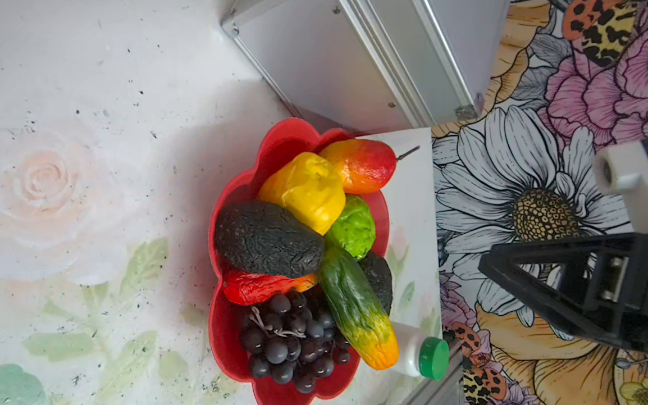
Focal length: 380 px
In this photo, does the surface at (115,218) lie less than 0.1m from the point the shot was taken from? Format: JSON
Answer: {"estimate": false}
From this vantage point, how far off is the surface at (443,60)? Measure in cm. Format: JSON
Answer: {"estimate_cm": 29.7}
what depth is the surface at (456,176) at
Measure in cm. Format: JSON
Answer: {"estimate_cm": 73.0}
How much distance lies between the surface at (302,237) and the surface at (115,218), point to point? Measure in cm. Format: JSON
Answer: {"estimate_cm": 14.1}
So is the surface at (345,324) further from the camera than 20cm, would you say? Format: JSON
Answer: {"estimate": true}
